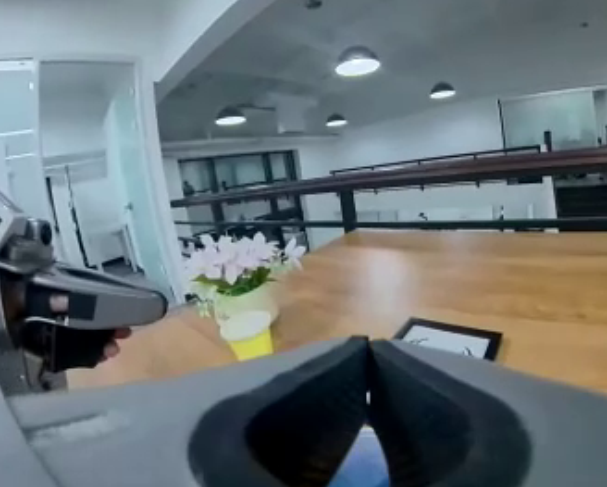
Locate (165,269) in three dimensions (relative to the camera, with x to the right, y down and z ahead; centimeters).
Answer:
(-135.5, 27.3, 274.9)

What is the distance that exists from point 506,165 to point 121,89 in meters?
3.566

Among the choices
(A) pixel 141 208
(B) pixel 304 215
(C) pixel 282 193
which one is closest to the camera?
(C) pixel 282 193

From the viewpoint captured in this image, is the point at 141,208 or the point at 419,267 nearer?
the point at 419,267

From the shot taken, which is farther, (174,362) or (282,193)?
(282,193)

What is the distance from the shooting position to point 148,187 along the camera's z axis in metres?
2.534

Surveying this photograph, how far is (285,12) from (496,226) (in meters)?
3.721

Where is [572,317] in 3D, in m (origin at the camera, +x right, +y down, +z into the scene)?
(0.405, 0.134, 0.312)

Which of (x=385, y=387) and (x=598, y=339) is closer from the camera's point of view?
(x=385, y=387)

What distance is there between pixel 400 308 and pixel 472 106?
19.471 feet

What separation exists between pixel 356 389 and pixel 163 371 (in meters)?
0.475

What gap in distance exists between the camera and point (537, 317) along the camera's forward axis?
13.70 inches

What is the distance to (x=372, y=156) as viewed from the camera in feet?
20.185

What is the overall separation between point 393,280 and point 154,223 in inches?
103.37

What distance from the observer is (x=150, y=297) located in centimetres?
22.1

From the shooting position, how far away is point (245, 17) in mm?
1528

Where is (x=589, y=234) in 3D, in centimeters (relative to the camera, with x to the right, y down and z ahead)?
(77.8, 0.5, 53.1)

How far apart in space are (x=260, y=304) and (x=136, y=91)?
9.161 ft

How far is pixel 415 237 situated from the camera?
875 millimetres

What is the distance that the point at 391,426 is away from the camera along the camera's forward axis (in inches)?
3.72

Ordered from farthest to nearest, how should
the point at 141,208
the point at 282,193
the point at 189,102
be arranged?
the point at 189,102
the point at 141,208
the point at 282,193

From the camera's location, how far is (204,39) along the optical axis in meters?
1.747

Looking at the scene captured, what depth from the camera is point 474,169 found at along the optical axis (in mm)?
807
